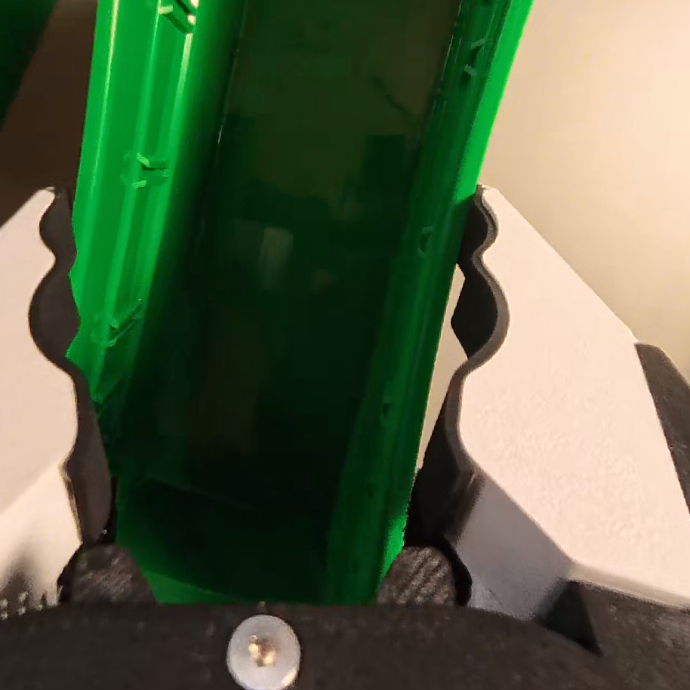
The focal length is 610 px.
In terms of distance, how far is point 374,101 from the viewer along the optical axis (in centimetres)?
20.3

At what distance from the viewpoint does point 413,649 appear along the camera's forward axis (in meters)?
0.058

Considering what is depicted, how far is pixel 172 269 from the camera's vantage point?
0.655 feet

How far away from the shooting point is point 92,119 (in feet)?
0.428

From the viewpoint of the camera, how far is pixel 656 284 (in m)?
0.333

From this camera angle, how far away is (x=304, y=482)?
24.0 centimetres

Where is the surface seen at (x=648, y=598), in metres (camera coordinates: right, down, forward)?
(0.029, 0.023, 0.069)

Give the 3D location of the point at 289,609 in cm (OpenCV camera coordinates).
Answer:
(-0.6, 2.3, 6.1)

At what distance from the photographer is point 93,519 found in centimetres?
7.9

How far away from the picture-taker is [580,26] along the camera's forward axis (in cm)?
30.8

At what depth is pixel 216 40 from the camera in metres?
0.181
